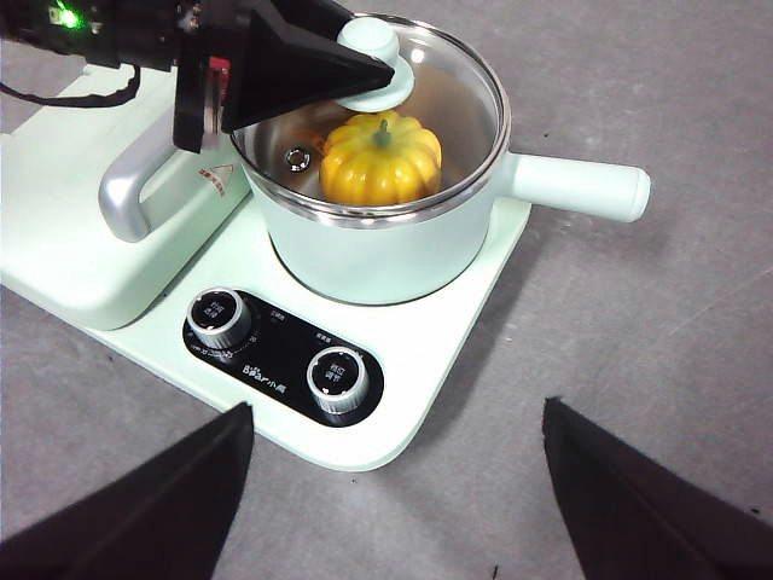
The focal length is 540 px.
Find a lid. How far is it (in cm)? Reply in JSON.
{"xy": [465, 79], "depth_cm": 32.3}
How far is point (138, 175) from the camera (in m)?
0.316
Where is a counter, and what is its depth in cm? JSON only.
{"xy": [676, 340], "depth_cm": 38.2}
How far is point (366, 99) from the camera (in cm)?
28.7
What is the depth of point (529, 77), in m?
0.528
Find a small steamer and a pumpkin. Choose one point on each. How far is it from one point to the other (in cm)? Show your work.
Small steamer: at (387, 248), depth ≈ 29.2 cm
Pumpkin: at (377, 161), depth ≈ 33.9 cm
Offset across the image ≈ 5.8 cm
Depth offset = 33.9 − 29.2 = 4.7 cm
Distance = √(offset across the image² + depth offset²) = √(5.8² + 4.7²) = 7.5 cm
